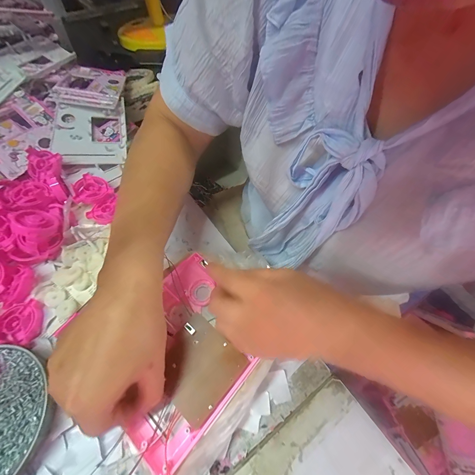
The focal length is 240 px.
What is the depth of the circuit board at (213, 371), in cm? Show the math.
Opposite edges: (225, 338), (171, 401)
Physical size ≈ 8.2 cm
Size in the image = √((225 - 171)² + (401 - 338)²) = 83 px
Depth = focal length × physical size / size in the image = 240 × 8.2 / 83 = 23.7 cm
